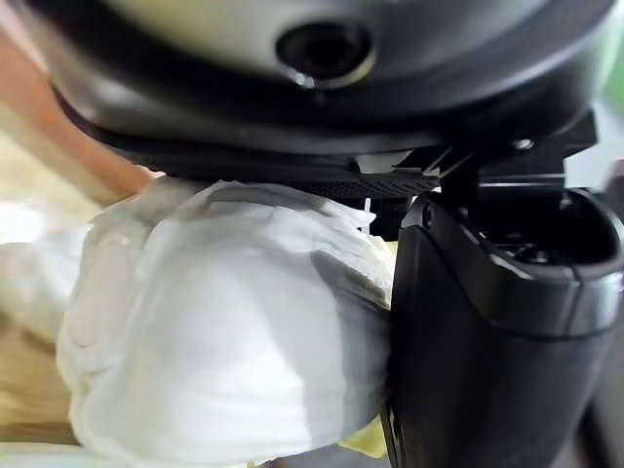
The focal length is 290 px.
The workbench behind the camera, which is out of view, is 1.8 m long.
Input: What's the depth of the point at (x=259, y=382) in this frame? A rough figure will do. Reply in plain English.
Output: 7 centimetres from the camera.
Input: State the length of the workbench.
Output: The workbench is 1.8 m long.
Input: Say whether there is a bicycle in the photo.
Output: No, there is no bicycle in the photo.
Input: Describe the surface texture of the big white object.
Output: It looks smooth and rounded, with a few thin, wrinkled folds near the top.
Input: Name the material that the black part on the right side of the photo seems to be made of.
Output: Hard black plastic
Input: Give me the range from the camera to the spot at (x=215, y=331). A rough figure will do. Reply in plain English.
Output: 7 centimetres, roughly.
